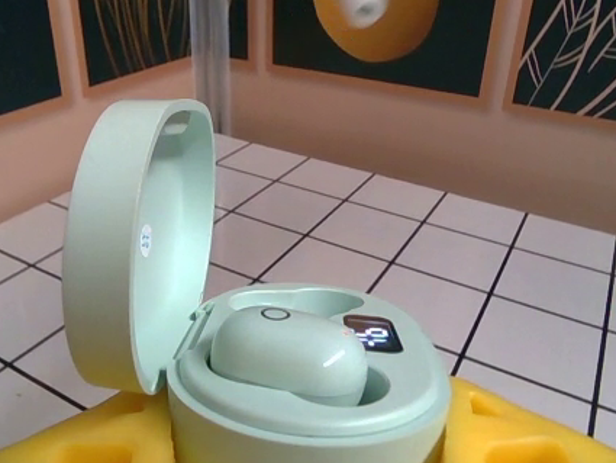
Operator: A curtain is raised over the photo from its bottom edge. Which of the earbud located at column 303, row 354 or the lid gets covered first?
Robot: The earbud.
Operator: Approaching the lid to sweep it over to the earbud located at column 303, row 354: come at it from the left or right, in camera terms?
Robot: Left.
Operator: If the lid were shoved to the left across the picture, would it head toward the edge or the middle?
Robot: The edge.
